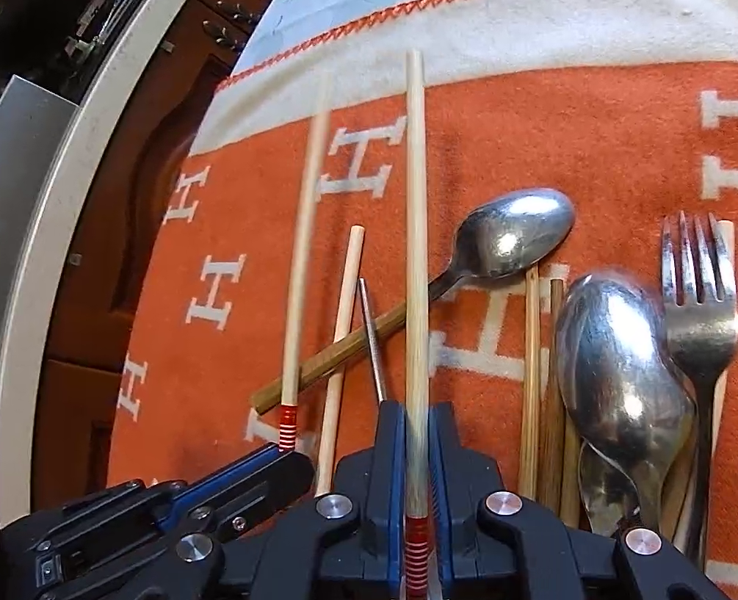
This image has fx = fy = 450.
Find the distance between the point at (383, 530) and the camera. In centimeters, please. Approx. 7.3 cm.
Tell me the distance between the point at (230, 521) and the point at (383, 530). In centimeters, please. Approx. 8.0 cm.
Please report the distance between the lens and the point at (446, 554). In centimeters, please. Approx. 7.1 cm.
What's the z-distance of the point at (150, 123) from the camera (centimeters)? Approx. 39.9 cm.
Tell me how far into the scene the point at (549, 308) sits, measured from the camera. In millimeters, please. Approx. 136 mm.
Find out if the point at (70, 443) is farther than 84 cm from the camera No.
